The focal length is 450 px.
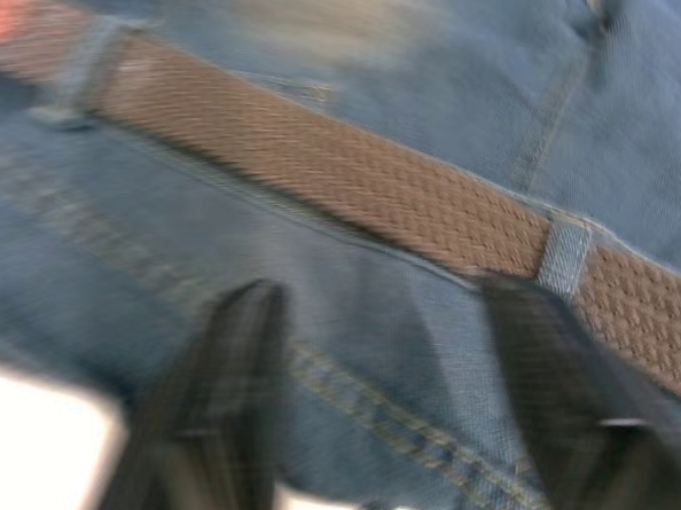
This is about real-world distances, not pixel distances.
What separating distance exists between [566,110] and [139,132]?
0.137 meters

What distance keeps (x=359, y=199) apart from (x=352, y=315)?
3.3 centimetres

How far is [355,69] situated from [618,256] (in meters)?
0.102

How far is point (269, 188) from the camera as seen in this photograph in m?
0.130

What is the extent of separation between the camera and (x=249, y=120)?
0.441 feet

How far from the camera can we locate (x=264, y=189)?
0.425 ft

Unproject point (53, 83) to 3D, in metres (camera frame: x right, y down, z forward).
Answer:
(-0.084, -0.050, 0.131)

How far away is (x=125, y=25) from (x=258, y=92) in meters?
0.050

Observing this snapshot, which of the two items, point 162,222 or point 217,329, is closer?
point 217,329

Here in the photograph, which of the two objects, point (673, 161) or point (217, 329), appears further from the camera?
point (673, 161)

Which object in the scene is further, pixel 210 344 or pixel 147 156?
pixel 147 156

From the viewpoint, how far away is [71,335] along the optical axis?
0.364 ft

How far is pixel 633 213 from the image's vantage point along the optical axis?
5.42 inches

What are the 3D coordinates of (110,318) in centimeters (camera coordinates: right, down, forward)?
(-5.8, 1.6, 11.5)

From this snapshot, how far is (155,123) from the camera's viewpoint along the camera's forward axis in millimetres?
133

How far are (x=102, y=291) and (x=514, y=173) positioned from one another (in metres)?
0.124

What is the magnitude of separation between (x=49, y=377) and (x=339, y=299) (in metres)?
0.073

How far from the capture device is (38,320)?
110 millimetres

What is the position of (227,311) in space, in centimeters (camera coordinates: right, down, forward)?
(-2.0, 1.0, 8.2)

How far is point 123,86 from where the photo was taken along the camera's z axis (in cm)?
13.5

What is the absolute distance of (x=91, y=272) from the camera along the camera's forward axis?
0.118 m
